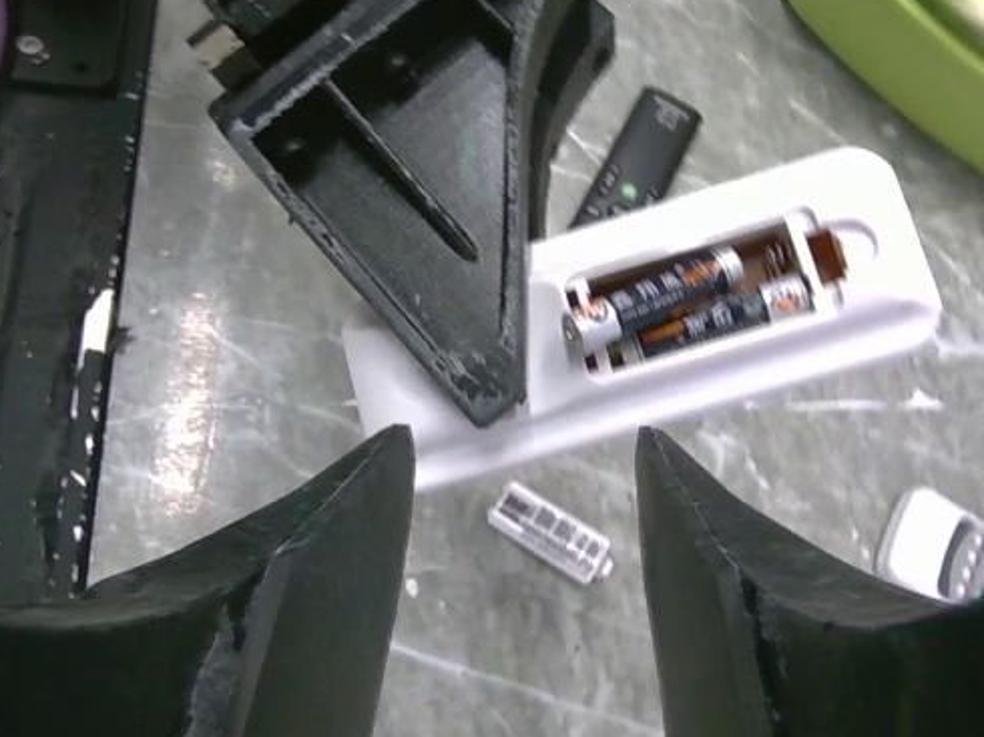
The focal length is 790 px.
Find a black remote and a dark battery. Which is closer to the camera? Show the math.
Black remote: pixel (635, 177), depth: about 42.9 cm
Dark battery: pixel (643, 306), depth: about 17.0 cm
Compare the depths: 17.0 < 42.9
Closer: dark battery
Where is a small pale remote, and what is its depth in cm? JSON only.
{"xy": [942, 553], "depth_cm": 39.8}
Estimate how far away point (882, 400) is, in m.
0.436
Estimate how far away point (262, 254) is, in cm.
38.5
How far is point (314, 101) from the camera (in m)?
0.168
